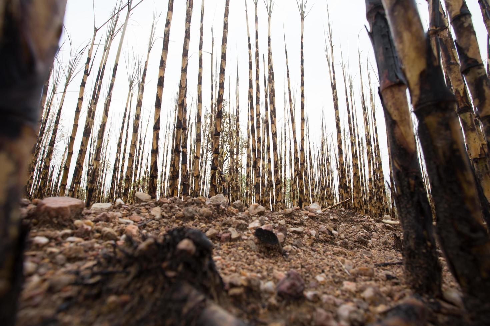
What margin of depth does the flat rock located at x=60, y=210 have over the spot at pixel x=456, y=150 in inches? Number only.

5.1

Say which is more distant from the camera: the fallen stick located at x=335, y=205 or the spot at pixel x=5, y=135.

fallen stick located at x=335, y=205

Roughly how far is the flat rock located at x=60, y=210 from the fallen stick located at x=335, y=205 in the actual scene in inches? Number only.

39.0

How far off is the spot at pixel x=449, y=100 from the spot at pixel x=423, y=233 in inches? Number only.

7.9

